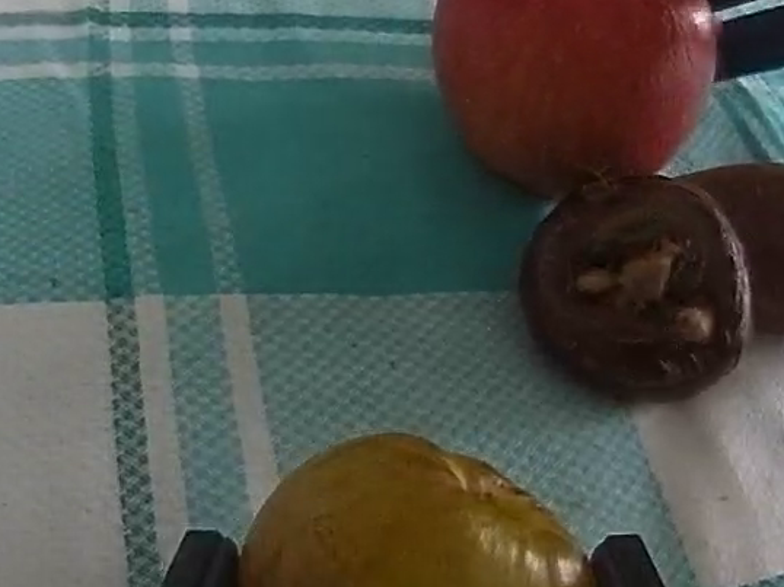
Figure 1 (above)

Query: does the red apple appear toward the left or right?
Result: Right
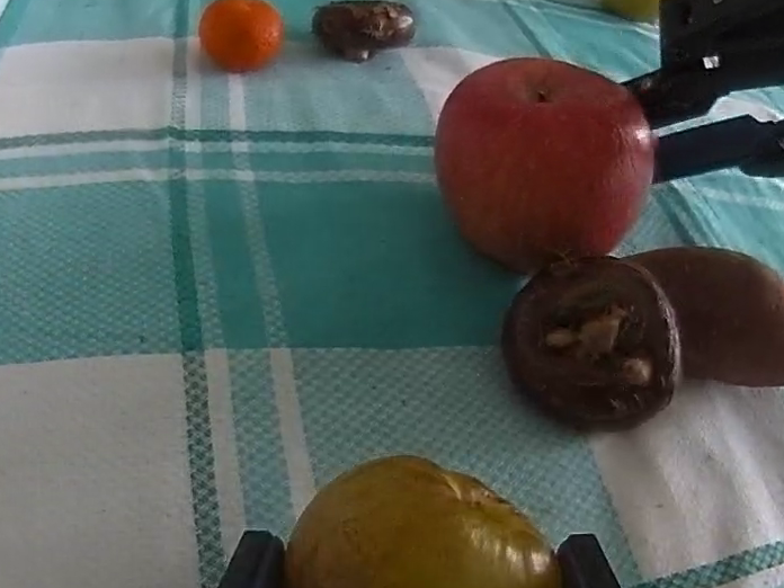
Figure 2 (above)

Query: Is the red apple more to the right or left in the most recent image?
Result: Right
